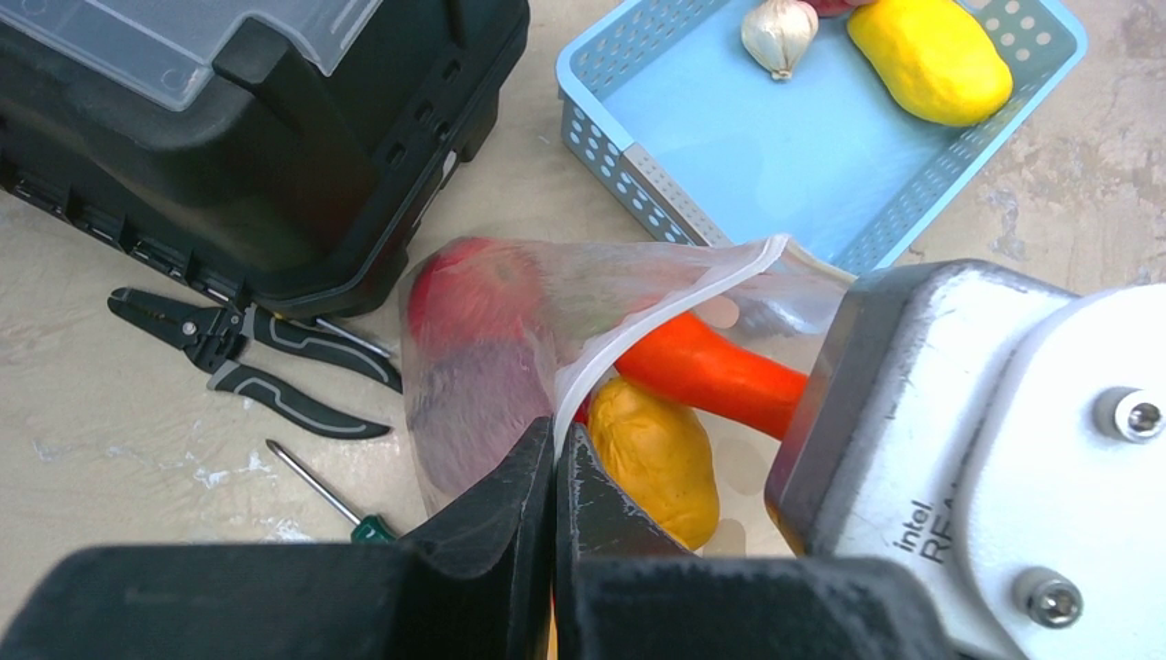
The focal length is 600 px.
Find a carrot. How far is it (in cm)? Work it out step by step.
Pixel: (682, 363)
Endpoints: (695, 408), (730, 342)
Apparent size = √((730 − 695)² + (408 − 342)²) = 75 px
Physical size ≈ 2.8 cm
Distance = focal length × physical size ÷ apparent size = 600 × 2.8 ÷ 75 = 22.4 cm
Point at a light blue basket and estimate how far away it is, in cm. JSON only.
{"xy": [739, 157], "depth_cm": 41.8}
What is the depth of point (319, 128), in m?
0.20
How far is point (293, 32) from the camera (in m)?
0.18
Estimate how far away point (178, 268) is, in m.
0.25
